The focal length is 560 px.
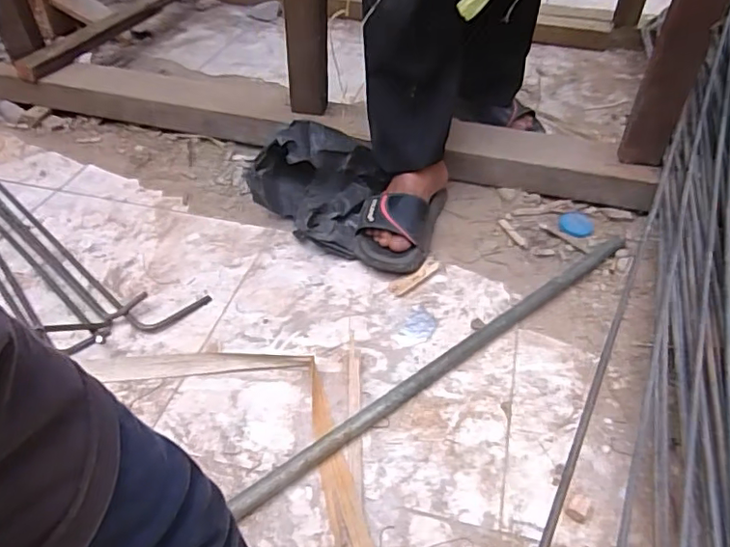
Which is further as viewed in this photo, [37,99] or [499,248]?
[37,99]

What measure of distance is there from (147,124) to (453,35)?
26.33 inches

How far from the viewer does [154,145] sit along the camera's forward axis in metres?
1.138

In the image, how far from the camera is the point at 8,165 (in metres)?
1.045

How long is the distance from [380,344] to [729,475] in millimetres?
407

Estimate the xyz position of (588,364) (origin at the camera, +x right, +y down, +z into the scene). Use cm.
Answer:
(29.3, 11.9, 71.9)

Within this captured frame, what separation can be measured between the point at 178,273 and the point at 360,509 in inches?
17.81

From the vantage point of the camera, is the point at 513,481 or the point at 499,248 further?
the point at 499,248

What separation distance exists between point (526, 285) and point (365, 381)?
30.4cm

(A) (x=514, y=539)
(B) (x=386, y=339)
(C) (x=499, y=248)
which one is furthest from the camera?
(C) (x=499, y=248)

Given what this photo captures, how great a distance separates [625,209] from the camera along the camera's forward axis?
959 millimetres

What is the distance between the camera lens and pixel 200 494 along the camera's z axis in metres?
0.297

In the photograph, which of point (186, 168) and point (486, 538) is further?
point (186, 168)

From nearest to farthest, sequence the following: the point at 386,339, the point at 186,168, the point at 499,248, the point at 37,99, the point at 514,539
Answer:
1. the point at 514,539
2. the point at 386,339
3. the point at 499,248
4. the point at 186,168
5. the point at 37,99

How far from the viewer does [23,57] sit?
3.914ft

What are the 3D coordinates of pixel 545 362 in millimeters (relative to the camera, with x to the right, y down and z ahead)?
(236, 116, 720)

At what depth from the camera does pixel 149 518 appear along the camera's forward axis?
0.251 m

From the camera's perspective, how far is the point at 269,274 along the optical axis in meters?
0.836

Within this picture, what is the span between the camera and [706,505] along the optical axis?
1.657 ft

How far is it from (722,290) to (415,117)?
47.9 cm

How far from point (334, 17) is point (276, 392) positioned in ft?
4.205

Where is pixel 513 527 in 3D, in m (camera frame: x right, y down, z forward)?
(0.152, 0.261, 0.562)

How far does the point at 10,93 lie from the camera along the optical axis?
1197 millimetres
